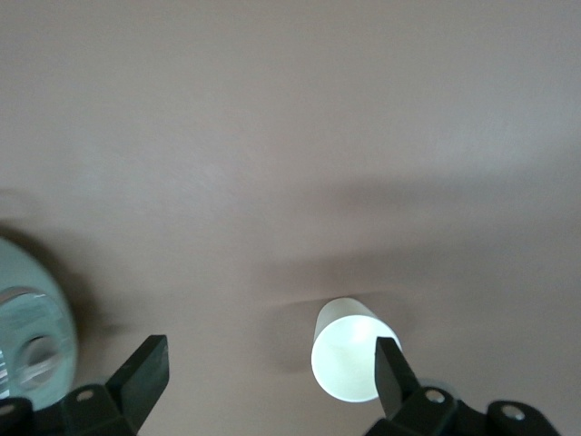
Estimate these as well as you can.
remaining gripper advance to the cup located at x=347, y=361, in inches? about 5.4 inches
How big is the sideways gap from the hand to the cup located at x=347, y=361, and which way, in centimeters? right: 5.7 centimeters
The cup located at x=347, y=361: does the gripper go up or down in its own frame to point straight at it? down
